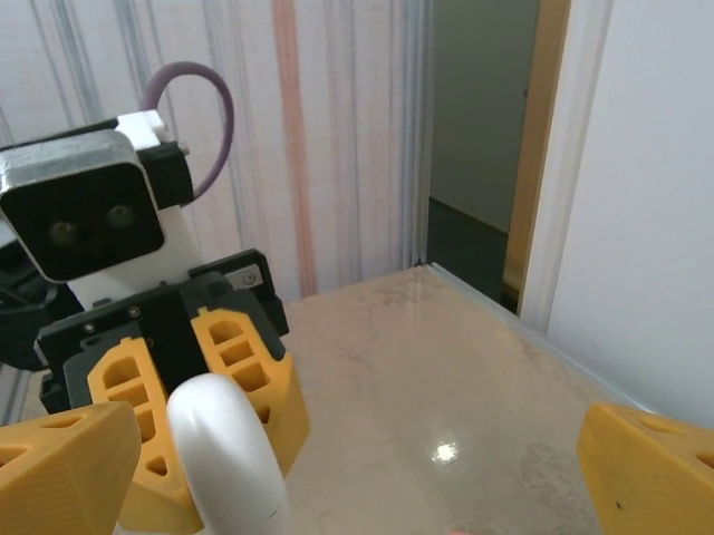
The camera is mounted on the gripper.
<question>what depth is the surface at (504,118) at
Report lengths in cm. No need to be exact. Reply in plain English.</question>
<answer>The surface at (504,118) sits 274 centimeters from the camera.</answer>
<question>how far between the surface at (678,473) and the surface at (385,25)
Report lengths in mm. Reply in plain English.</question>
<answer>The segment joining the surface at (678,473) and the surface at (385,25) has a length of 829 millimeters.</answer>
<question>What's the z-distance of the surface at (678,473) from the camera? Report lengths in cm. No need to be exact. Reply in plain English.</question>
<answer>From where the picture was taken, the surface at (678,473) is about 7 centimeters away.</answer>
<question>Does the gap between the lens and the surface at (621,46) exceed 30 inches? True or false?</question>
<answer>false</answer>
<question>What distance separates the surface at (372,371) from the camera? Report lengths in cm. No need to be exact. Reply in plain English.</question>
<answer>From the lens, the surface at (372,371) is about 64 centimeters away.</answer>
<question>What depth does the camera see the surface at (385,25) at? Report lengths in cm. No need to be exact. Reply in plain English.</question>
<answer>The distance from the camera to the surface at (385,25) is 76 centimeters.</answer>
